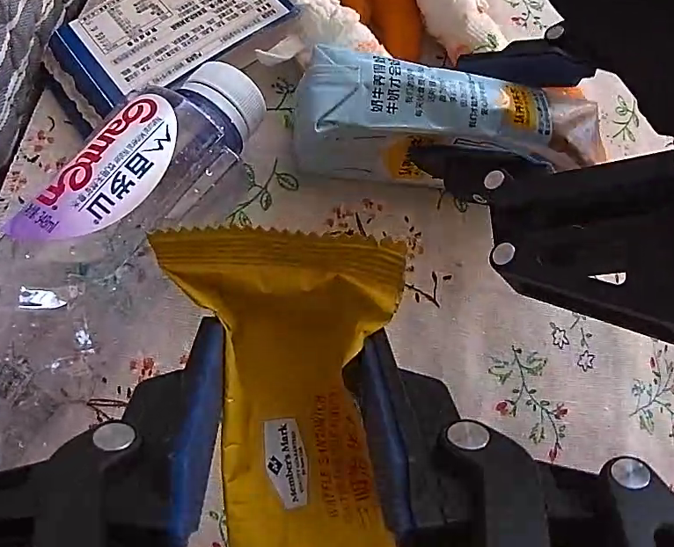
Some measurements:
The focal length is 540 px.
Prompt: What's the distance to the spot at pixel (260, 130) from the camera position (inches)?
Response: 8.5 in

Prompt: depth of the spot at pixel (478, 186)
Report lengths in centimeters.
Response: 17.9 cm

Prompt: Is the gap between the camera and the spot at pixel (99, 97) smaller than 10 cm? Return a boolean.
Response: false

